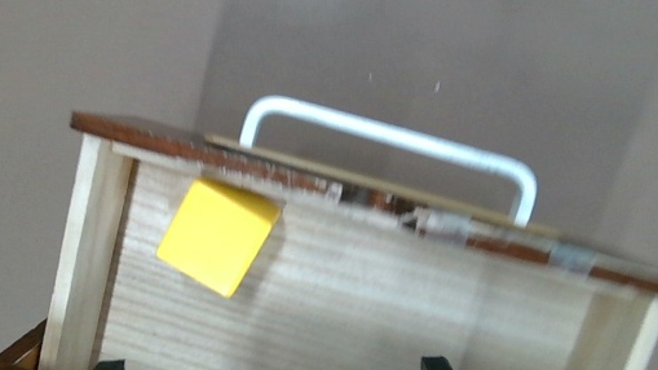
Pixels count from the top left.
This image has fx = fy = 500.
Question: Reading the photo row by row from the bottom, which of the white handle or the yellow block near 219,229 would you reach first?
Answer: the yellow block

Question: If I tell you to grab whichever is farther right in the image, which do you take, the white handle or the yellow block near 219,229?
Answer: the white handle

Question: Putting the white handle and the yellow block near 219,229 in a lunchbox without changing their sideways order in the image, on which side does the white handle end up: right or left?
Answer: right

